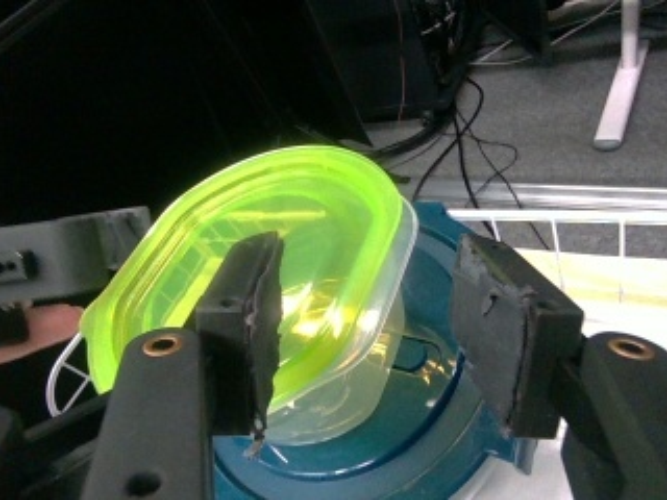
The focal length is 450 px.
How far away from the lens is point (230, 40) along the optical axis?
1.342m

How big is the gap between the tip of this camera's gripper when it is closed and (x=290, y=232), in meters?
0.061

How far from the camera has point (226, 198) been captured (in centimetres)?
17.5

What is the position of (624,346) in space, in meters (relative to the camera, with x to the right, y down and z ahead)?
(0.044, 0.015, 0.069)

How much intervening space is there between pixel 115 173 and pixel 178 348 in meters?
1.221

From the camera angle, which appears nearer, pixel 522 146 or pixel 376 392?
pixel 376 392

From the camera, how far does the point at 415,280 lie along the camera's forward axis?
0.184 metres

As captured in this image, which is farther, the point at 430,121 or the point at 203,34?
the point at 430,121

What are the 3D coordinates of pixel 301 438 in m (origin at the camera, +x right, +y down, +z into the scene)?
(-0.011, 0.064, 0.154)

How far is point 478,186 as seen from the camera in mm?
1478

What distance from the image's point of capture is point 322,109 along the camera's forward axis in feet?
5.196

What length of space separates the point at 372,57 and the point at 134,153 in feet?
2.922

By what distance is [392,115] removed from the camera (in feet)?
5.861

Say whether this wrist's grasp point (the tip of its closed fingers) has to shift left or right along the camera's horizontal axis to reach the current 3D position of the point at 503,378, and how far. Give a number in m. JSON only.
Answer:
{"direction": "right", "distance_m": 0.024}

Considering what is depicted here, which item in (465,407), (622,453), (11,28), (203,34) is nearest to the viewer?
(622,453)

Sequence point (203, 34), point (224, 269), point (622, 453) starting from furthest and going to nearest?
point (203, 34) > point (224, 269) > point (622, 453)

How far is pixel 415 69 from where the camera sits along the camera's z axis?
5.269 ft

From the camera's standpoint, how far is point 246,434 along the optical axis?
7.6cm

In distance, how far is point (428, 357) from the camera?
0.160 metres

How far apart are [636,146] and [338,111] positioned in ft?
3.023

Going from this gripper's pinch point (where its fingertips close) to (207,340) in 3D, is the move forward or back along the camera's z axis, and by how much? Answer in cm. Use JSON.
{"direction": "back", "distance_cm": 4.0}

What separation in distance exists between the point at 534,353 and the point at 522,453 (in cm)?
7.5

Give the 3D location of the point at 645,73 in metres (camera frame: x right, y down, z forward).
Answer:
(1.033, -0.585, 1.516)

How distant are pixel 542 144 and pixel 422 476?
1.558 m

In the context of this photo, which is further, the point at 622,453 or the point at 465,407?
the point at 465,407

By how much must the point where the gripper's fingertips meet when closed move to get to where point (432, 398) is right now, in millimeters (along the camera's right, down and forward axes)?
(27, 43, 38)

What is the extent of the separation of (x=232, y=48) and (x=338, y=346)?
1434 millimetres
